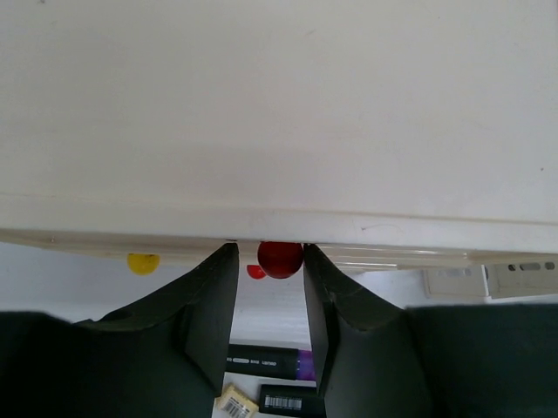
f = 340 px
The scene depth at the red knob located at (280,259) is 0.137 m.
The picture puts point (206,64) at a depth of 0.110 m.
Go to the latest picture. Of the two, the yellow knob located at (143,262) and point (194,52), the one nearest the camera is point (194,52).
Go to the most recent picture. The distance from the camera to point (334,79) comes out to 0.114 m.
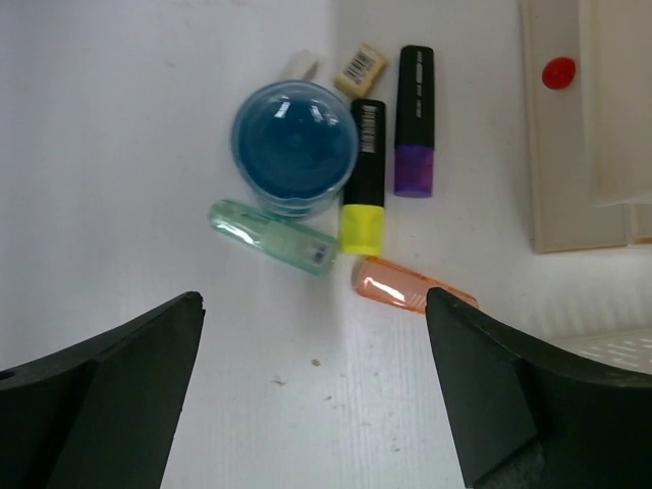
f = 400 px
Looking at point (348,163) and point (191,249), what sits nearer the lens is point (348,163).
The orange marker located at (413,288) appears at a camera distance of 0.261 m.
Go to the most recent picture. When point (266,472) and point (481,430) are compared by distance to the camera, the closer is point (481,430).
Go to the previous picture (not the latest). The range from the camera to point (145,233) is 0.098 m.
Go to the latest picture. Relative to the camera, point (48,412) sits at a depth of 0.069 m.
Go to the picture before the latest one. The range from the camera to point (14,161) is 0.097 m.
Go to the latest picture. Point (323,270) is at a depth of 0.258 m.
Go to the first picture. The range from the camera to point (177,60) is 0.109 m.
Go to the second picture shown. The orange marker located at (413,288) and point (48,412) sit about 0.218 m from each other.
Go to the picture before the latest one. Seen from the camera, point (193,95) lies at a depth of 0.107 m.
